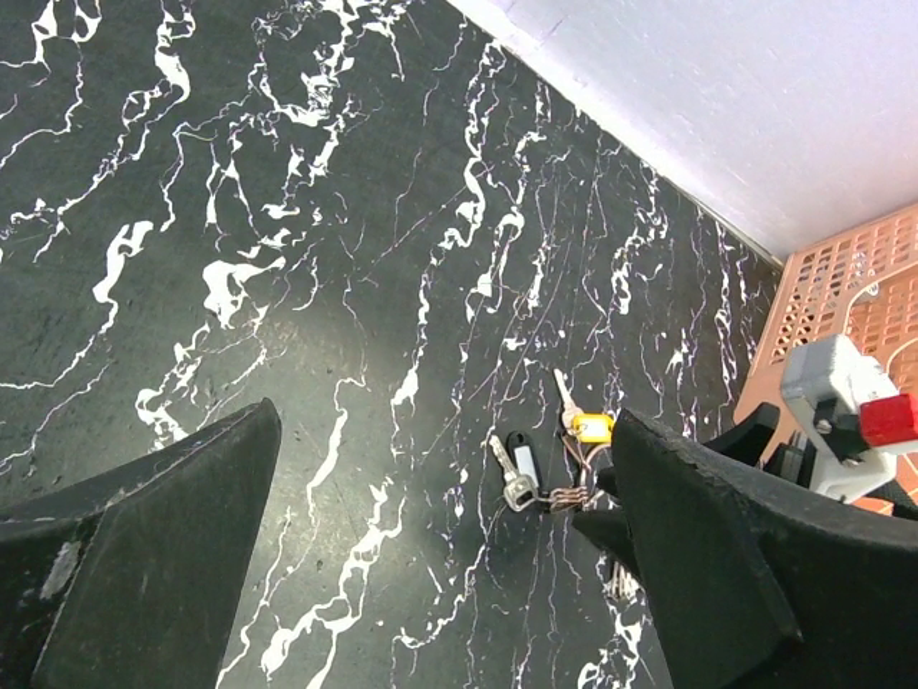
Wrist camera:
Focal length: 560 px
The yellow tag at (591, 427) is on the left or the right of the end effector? To bring the tool in line with the yellow tag at (591, 427), nudge it right.
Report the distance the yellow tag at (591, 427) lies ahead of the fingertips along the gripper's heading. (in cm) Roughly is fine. In the gripper's forward direction, the gap from the tips to the yellow tag at (591, 427) measures 15 centimetres.
